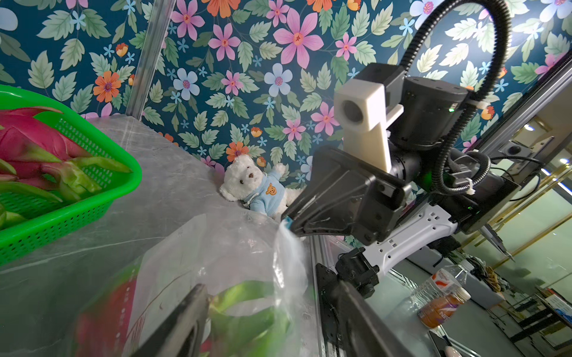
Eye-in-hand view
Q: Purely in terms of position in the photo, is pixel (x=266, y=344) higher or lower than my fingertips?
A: lower
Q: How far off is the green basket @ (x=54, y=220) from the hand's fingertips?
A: 28.5 centimeters
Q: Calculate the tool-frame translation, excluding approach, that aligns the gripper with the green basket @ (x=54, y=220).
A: left by 25.3 centimeters, down by 5.3 centimeters
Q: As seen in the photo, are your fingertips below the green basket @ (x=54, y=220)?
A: yes
